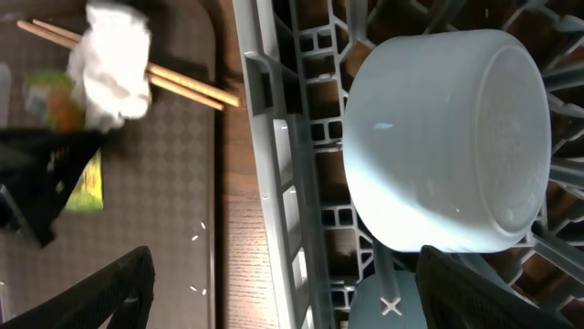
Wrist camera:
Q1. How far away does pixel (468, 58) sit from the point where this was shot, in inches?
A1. 4.5 inches

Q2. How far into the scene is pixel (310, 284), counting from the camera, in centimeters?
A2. 19.5 centimeters

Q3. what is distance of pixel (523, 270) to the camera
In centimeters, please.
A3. 21.7 centimeters

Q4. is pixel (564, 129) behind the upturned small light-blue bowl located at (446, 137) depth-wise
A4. Yes

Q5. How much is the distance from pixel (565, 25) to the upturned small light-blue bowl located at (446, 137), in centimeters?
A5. 15.2 centimeters

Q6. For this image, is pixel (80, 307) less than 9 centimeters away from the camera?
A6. Yes

